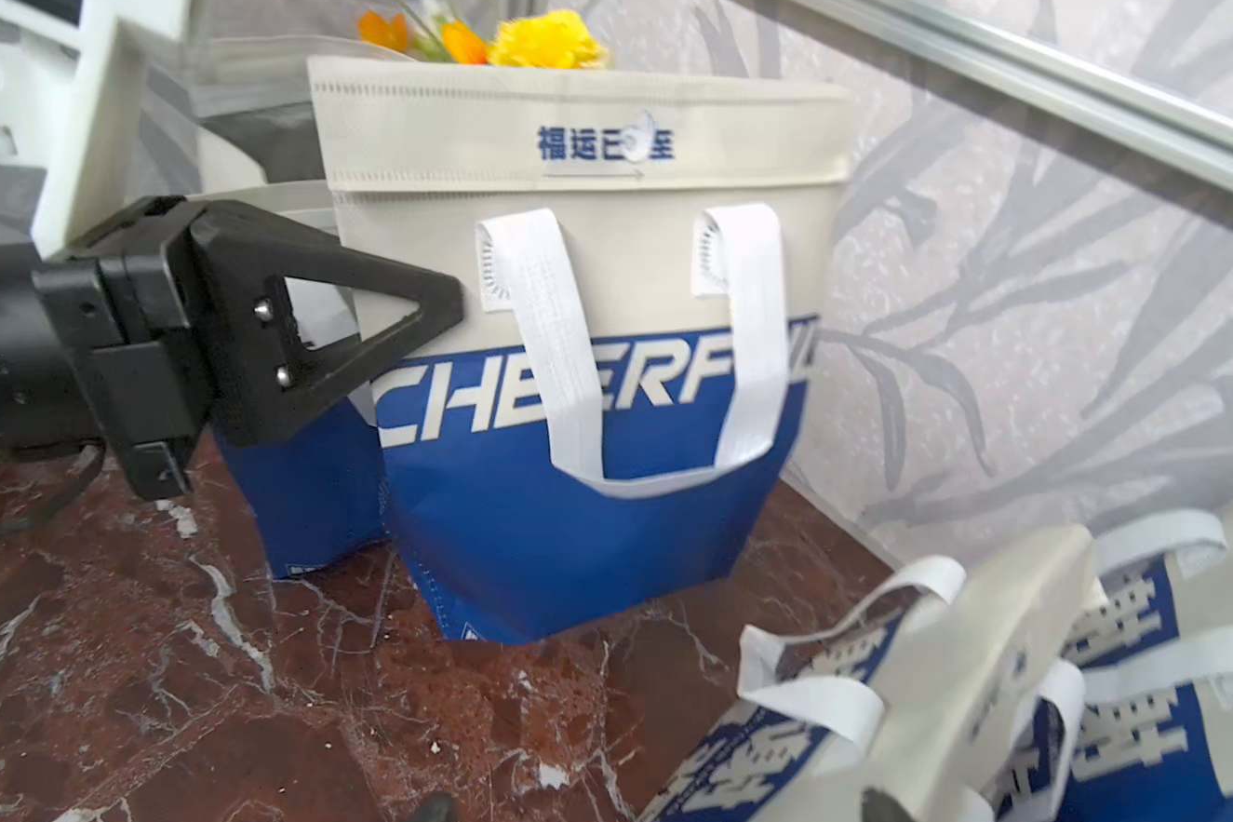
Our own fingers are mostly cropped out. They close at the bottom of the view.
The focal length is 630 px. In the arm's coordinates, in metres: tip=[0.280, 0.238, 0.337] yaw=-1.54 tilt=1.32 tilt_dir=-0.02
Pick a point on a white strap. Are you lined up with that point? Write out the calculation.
White strap: at (522, 249)
Where the gripper would land if it went straight down: below the picture
Offset right in the picture ≈ -0.050 m
Offset up in the picture ≈ 0.176 m
Picture right, in the arm's axes = (cos(yaw), sin(yaw)) = (cos(-1.54), sin(-1.54)) = (0.031, -1.000)
Picture up, in the arm's axes = (-sin(yaw), cos(yaw)) = (1.000, 0.031)
Move = offset right × picture right + offset up × picture up = -0.050 × (0.031, -1.000) + 0.176 × (1.000, 0.031) = (0.174, 0.055) m
New position = tip + move = (0.280, 0.238) + (0.174, 0.055) = (0.454, 0.293) m
Length of the move = √(0.174² + 0.055²) = 0.182 m
Lined up (within 0.02 m)? 0.182 ≥ 0.02, so no
